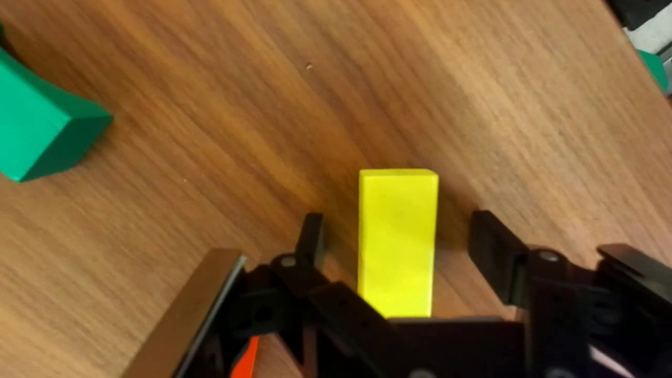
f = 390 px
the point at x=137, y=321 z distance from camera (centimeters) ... 17.6
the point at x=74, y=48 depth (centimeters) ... 15.0
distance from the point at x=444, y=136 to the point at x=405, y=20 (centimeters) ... 5.0
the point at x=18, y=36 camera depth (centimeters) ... 14.8
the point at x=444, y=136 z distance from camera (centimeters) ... 16.7
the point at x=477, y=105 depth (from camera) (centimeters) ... 16.5
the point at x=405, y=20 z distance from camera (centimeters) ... 15.5
